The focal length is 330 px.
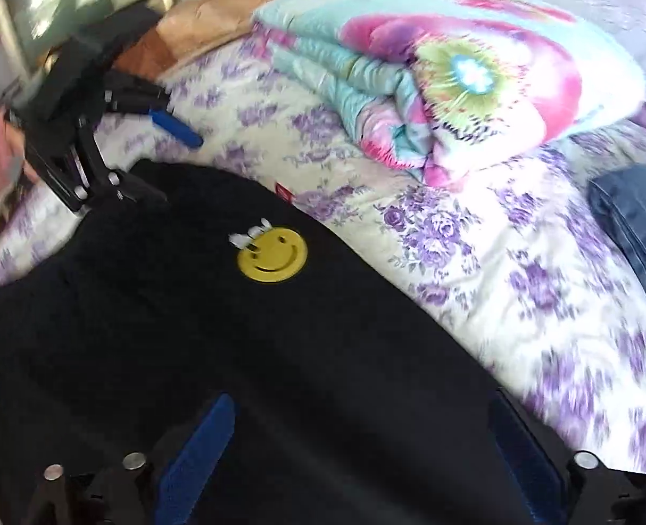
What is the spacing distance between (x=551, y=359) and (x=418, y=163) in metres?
0.151

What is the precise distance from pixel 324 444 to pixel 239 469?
43mm

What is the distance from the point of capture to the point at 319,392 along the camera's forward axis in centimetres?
14.4

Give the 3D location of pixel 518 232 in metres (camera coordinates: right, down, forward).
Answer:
(0.121, -0.022, 0.179)

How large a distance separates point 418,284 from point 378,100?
171 millimetres

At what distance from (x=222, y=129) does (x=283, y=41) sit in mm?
148

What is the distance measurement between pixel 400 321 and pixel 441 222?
0.067 m

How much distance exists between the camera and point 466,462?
0.121m

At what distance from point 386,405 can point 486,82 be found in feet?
0.720

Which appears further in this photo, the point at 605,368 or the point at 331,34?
the point at 331,34

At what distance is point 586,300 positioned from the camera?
0.496ft

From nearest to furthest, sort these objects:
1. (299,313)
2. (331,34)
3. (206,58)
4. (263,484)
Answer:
(263,484) → (299,313) → (331,34) → (206,58)

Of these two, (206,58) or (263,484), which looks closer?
(263,484)

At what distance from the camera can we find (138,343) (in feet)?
0.522

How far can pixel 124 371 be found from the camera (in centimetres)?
15.0

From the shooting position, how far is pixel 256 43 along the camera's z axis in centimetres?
39.2

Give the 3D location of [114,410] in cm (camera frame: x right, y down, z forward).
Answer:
(-11.6, 7.4, 13.8)

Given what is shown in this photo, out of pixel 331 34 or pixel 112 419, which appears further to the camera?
pixel 331 34

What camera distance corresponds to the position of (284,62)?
1.113 feet

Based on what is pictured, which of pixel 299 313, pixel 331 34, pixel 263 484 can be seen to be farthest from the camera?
pixel 331 34

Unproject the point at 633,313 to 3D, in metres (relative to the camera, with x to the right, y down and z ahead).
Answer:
(0.206, 0.027, 0.142)

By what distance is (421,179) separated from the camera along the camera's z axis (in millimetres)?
204

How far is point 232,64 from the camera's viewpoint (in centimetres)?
38.9
